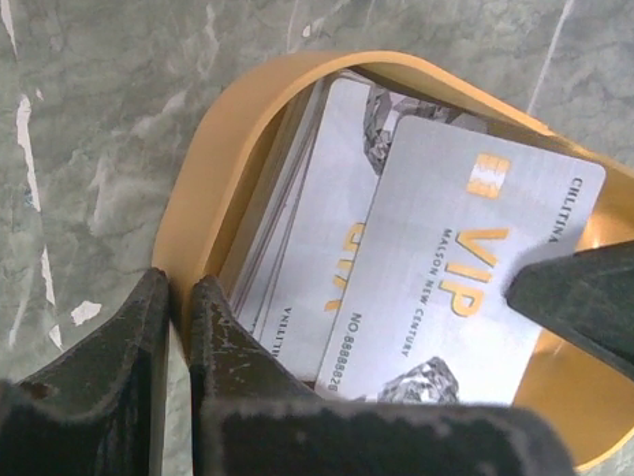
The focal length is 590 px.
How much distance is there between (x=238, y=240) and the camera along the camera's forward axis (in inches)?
6.30

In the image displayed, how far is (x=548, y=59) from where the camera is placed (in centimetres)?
22.9

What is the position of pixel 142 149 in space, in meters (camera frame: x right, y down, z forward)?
(-0.049, -0.025, 0.159)

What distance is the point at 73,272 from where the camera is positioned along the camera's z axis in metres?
0.159

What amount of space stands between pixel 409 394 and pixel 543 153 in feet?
0.249

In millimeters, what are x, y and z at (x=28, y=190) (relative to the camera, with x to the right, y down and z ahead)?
(-77, -12, 146)

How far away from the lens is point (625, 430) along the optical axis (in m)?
0.225

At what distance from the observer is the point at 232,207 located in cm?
15.6

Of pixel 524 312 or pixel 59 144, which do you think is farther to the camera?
pixel 524 312

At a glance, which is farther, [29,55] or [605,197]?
[605,197]

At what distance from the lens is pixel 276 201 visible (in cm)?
15.7

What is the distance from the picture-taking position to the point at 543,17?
222 mm

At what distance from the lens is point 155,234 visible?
0.169 meters

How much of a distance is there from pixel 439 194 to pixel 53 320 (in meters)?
0.113

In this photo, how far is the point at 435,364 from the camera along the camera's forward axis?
0.178 m

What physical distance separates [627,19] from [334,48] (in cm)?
13.1

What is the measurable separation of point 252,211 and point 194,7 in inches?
2.28

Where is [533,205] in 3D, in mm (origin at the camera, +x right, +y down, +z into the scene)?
(56, -9, 168)

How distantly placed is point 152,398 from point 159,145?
10.2cm

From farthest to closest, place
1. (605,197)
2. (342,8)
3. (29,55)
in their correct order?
1. (605,197)
2. (342,8)
3. (29,55)

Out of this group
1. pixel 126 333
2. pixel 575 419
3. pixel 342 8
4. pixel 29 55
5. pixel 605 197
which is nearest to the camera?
pixel 126 333

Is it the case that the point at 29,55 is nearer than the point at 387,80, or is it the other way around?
the point at 29,55

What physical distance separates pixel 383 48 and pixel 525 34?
0.198ft
